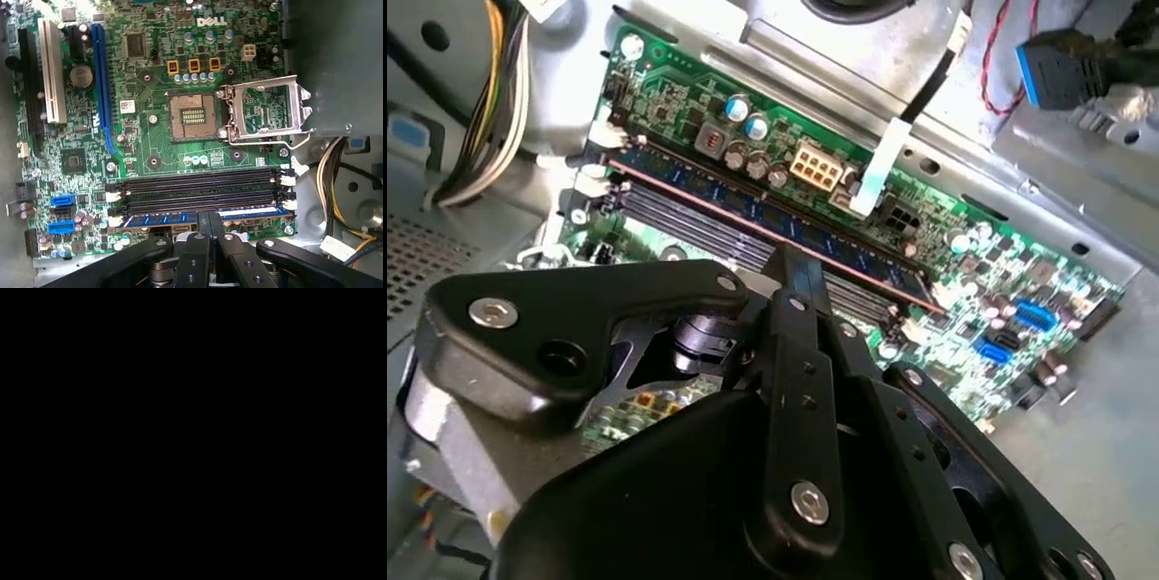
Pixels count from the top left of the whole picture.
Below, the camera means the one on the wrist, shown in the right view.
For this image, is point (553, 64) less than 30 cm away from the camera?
yep
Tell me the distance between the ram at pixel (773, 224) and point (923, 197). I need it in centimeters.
6.9 cm
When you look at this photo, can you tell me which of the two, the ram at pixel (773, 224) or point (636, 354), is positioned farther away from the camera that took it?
the ram at pixel (773, 224)
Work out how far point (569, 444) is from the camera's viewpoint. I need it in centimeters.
6.8 cm
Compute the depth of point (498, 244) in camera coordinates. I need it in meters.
0.187 m
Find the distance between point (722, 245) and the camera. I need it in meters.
0.206 m
